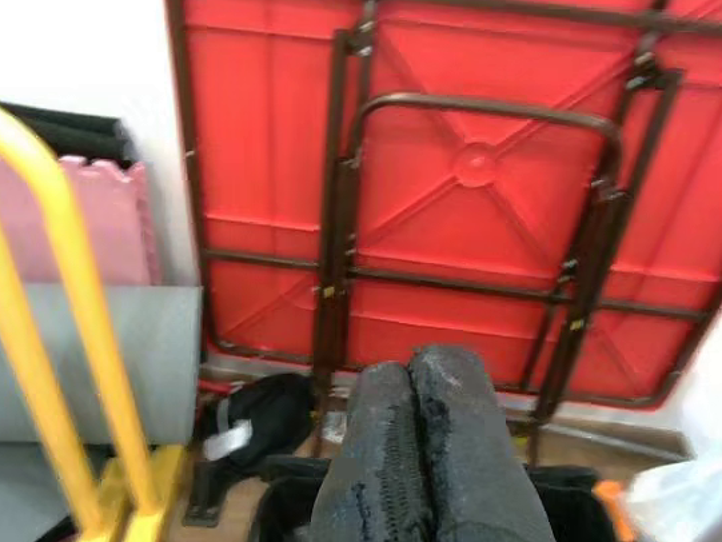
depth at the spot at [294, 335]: 0.96 m.
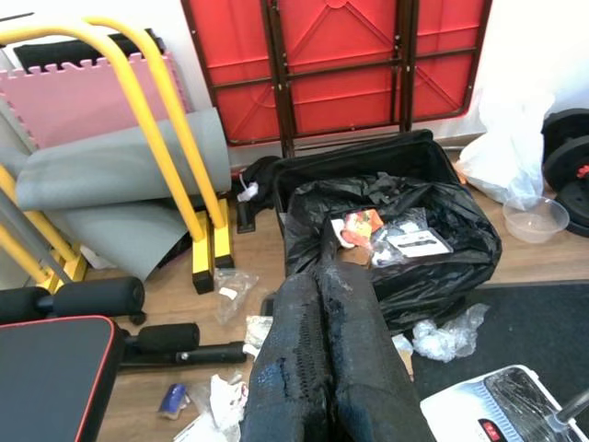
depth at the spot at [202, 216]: 1.25 m.
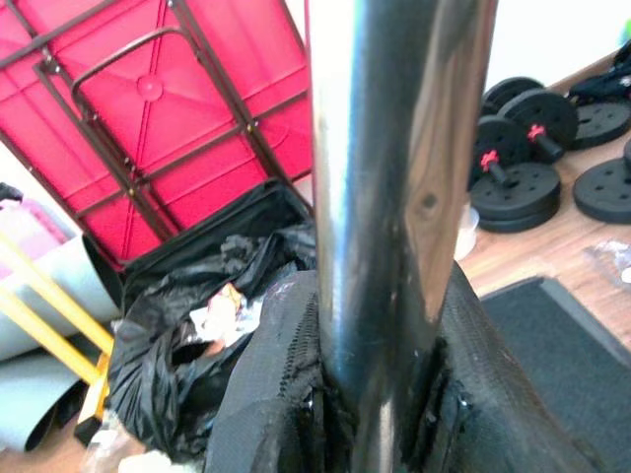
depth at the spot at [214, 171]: 1.19 m.
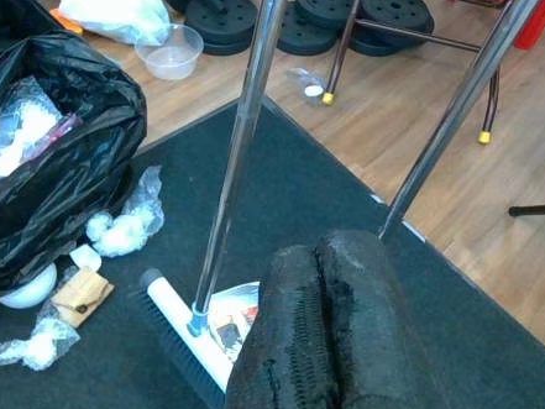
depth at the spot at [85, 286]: 0.89 m.
